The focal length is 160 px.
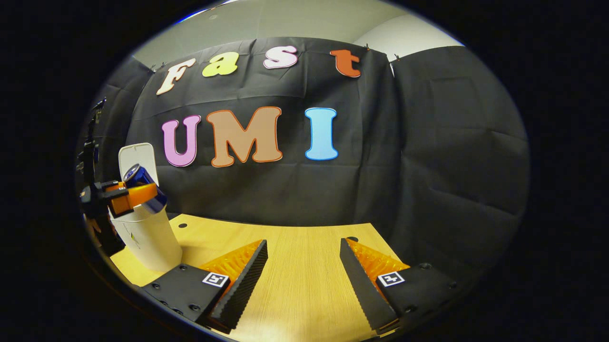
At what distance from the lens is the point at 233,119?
2.120ft

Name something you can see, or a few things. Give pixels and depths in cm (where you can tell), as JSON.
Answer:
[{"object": "can", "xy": [138, 176]}, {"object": "bin", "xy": [145, 237]}, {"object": "table", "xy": [295, 285], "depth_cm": 36.2}]

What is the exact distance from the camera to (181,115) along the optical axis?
606mm

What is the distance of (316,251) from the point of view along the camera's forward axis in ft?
1.747

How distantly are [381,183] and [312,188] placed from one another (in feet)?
1.258

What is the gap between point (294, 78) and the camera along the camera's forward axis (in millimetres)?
617

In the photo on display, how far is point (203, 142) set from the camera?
2.179 feet

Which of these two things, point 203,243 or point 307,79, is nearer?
point 203,243

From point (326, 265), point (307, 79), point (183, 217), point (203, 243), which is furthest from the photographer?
point (183, 217)

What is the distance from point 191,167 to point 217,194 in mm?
228

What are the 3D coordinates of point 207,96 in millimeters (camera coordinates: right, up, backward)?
(-503, 552, -601)

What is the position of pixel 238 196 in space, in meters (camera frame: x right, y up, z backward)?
(-0.312, -0.058, -0.752)

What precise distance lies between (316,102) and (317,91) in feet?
0.242

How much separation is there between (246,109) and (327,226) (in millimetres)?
797

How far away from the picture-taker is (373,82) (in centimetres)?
63.7

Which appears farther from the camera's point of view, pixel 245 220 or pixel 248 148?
pixel 245 220

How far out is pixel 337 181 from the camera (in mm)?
750

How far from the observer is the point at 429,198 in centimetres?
59.9
